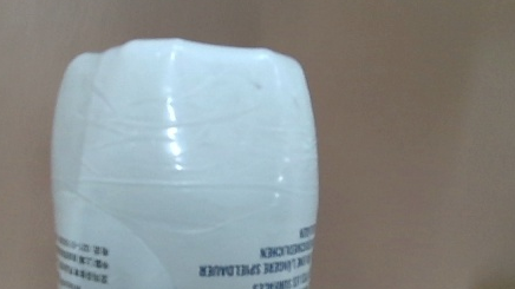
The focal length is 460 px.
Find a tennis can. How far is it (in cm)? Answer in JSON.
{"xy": [178, 222], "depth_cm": 12.4}
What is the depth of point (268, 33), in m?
0.283
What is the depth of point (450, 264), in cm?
36.3
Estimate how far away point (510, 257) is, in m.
0.377
